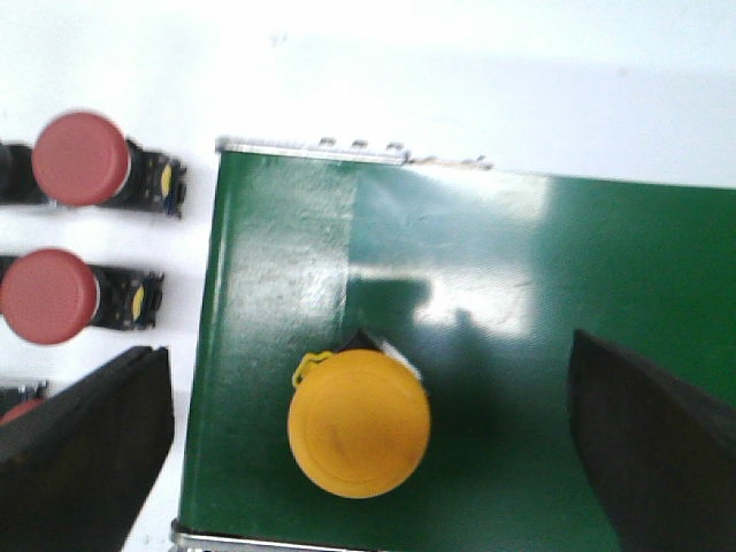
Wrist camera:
[request] If a pointer landed on the yellow button at (359, 413) when it was meant for the red button at (81, 152), which direction would correct it, right or left?
(A) left
(B) right
[reply] A
[request] For a viewer looking at a mirror reflection of this photo, which item sits on the left-hand side, the red button at (81, 152) or the yellow button at (359, 413)?
(A) the yellow button
(B) the red button
[reply] A
[request] Would the red button at (81, 152) lead if the red button at (81, 152) and the yellow button at (359, 413) got reeled in toward the camera together?
(A) no
(B) yes
[reply] A
